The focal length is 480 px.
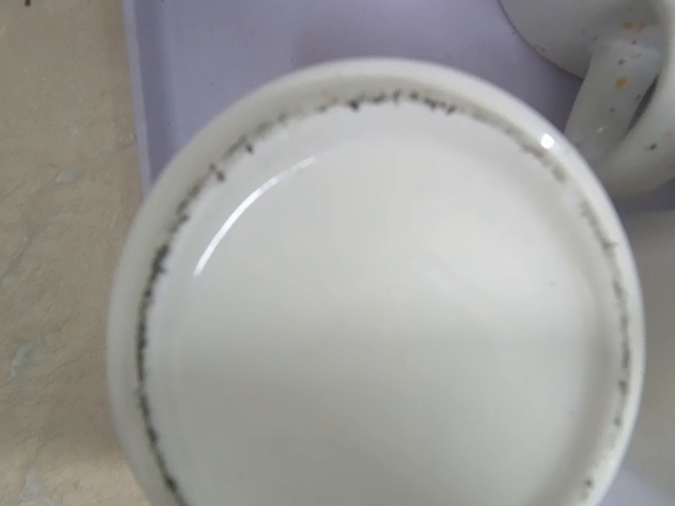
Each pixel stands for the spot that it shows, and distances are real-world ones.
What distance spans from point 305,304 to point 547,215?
0.120 ft

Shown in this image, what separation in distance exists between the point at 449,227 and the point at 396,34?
10.0 cm

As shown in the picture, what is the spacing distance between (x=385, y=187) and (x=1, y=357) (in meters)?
0.142

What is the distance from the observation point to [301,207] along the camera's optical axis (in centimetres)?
6.8

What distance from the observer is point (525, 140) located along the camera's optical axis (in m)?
0.066

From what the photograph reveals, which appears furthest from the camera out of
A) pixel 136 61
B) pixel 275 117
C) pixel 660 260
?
pixel 136 61

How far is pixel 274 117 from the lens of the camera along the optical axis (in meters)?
0.066

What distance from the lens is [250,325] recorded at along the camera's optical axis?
0.222 ft

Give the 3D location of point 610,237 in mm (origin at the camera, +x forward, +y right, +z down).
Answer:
(66, 39, -2)

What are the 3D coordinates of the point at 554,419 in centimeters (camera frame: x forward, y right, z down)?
(6.6, 3.2, 2.3)

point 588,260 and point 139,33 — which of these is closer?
point 588,260

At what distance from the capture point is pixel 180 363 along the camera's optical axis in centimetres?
6.7

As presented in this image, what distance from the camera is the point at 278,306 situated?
0.068 metres

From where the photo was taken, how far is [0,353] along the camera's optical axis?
15.3cm

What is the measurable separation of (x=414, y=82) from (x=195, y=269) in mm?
38

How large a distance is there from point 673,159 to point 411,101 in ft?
0.226

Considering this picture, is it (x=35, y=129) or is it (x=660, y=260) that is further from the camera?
(x=35, y=129)

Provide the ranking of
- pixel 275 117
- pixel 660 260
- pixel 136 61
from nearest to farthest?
1. pixel 275 117
2. pixel 660 260
3. pixel 136 61

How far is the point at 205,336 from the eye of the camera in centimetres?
6.8

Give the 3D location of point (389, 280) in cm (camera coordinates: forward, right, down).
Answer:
(6.7, 0.7, 0.4)

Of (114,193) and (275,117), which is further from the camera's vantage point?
(114,193)

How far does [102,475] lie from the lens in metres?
0.150

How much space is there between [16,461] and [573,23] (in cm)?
19.7
